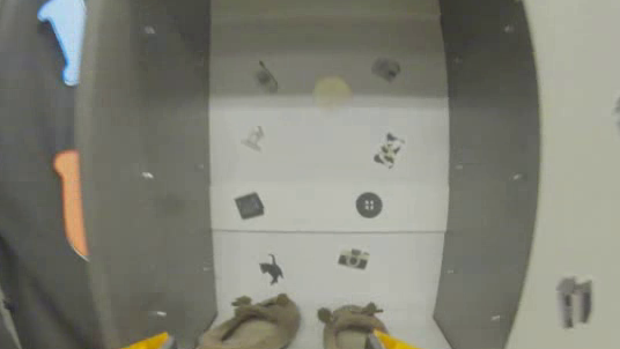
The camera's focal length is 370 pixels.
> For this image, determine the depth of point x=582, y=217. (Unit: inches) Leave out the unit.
8.8
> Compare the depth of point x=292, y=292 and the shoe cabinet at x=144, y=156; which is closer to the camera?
shoe cabinet at x=144, y=156
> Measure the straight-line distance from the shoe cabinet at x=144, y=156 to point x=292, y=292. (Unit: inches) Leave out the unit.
12.7
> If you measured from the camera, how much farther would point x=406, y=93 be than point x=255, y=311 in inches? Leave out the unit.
3.2
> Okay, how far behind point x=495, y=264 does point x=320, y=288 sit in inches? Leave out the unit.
7.2
